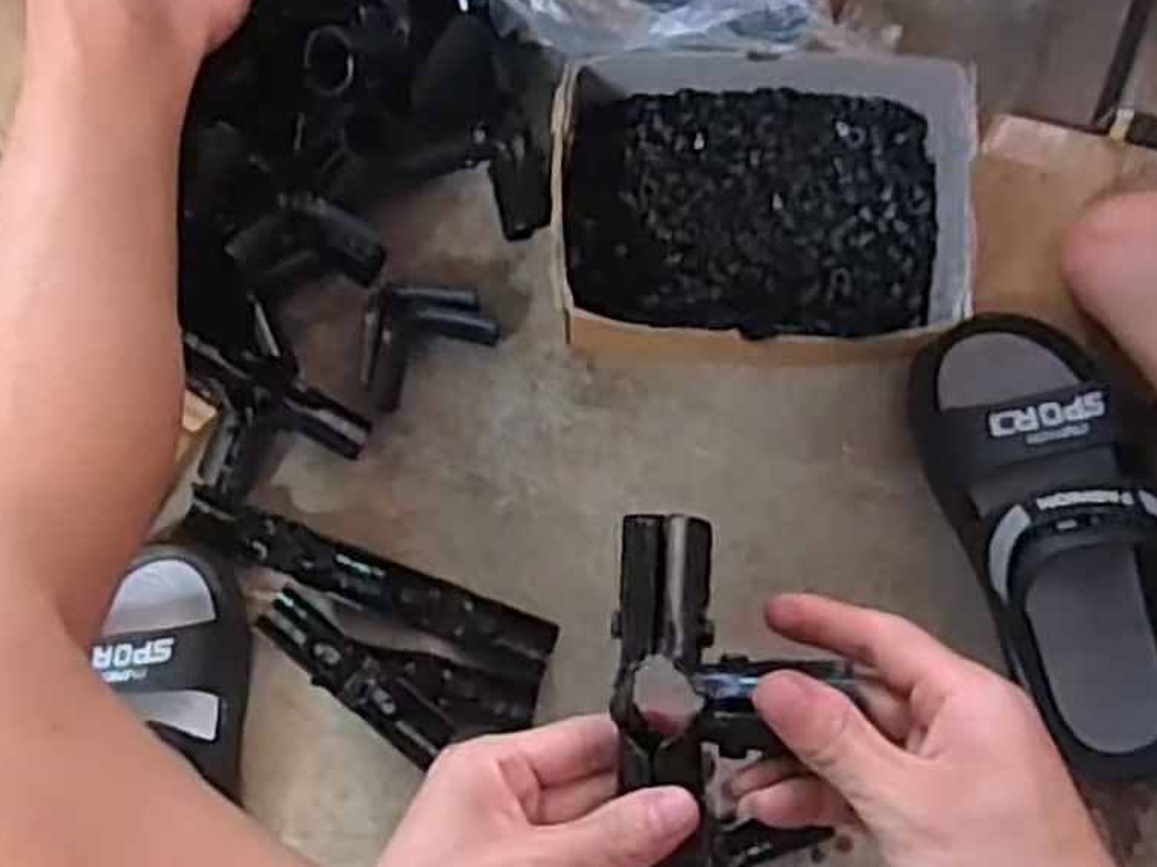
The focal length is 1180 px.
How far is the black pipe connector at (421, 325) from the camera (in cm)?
70.2
